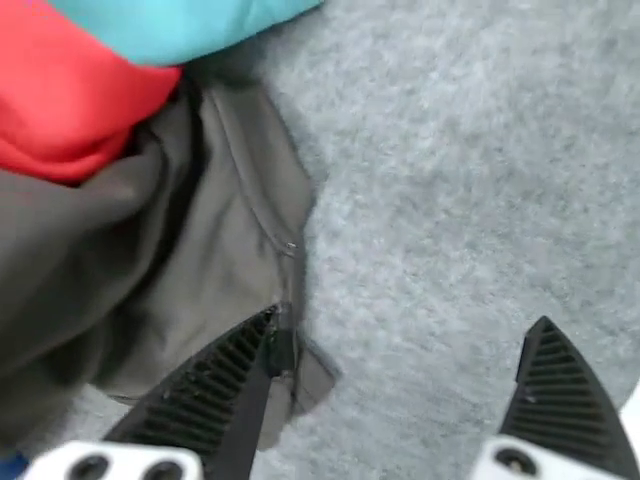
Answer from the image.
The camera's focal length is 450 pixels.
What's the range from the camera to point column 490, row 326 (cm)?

20.0

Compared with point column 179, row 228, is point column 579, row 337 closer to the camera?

No

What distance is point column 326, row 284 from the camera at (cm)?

19.3

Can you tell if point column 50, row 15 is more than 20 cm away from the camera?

No

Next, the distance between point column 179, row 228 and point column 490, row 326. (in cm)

13.8

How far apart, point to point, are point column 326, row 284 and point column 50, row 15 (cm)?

13.1

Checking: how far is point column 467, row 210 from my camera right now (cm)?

18.5

